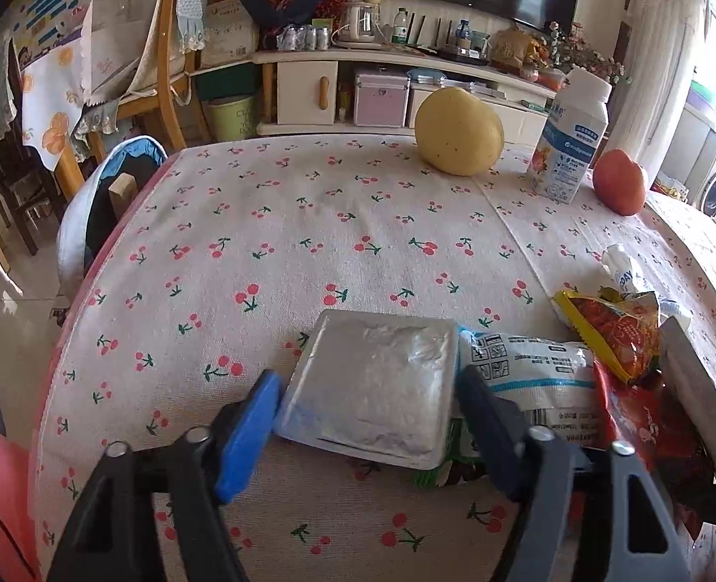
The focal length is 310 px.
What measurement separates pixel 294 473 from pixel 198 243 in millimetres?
151

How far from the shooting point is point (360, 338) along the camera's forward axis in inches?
4.88

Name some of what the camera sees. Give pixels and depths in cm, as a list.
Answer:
- cherry tablecloth (323, 218): 20.0 cm
- flat silver foil packet (370, 385): 10.8 cm

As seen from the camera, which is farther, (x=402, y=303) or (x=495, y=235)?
(x=495, y=235)

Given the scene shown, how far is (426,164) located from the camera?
0.258 m

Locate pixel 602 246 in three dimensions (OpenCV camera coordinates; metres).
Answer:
(0.221, -0.041, 0.210)

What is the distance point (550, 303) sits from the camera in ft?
0.533

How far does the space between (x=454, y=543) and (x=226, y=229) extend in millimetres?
214

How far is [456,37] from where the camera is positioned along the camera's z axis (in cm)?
105.2

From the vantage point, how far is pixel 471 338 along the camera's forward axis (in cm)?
12.5

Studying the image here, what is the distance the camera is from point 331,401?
0.106 meters

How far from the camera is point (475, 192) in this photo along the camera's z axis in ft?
0.778

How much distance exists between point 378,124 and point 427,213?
3.748 ft

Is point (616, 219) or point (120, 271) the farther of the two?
point (616, 219)

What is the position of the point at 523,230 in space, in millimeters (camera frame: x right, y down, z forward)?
(127, -47, 209)

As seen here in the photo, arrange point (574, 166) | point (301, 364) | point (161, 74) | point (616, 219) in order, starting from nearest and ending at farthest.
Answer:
point (301, 364) → point (574, 166) → point (616, 219) → point (161, 74)

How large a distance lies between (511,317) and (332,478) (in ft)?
0.407

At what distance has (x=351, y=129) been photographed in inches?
46.32
